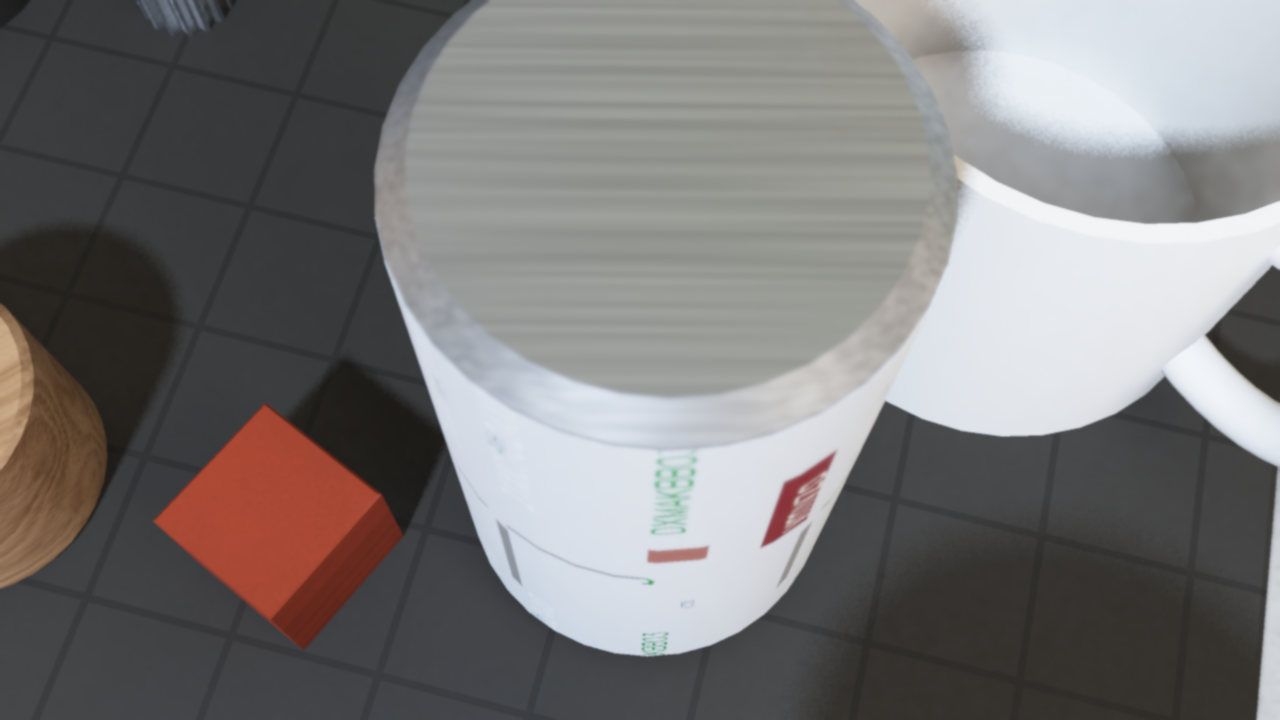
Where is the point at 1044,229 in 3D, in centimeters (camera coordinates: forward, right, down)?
(20.0, 5.8, -1.9)

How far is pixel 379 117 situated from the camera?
11.71 inches

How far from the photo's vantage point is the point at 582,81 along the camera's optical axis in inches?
6.20

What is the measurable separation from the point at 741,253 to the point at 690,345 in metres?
0.012

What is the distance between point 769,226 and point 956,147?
0.504ft

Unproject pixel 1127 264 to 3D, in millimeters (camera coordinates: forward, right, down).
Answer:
(203, 71, -14)

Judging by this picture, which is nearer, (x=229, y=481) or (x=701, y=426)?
(x=701, y=426)

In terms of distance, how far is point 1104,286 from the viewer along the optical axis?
210mm

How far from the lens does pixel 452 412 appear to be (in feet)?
0.554

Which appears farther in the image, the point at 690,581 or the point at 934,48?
the point at 934,48

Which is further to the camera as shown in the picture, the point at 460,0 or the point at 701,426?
the point at 460,0

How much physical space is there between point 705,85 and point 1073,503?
0.145 m

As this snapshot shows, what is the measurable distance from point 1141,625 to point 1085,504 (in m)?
0.024

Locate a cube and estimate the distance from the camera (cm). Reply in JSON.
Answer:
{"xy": [282, 525], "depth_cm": 23.5}

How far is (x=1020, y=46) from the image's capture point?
0.980 ft

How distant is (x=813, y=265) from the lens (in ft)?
0.489

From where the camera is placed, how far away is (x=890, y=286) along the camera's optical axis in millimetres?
148

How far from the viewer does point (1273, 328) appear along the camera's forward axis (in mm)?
282
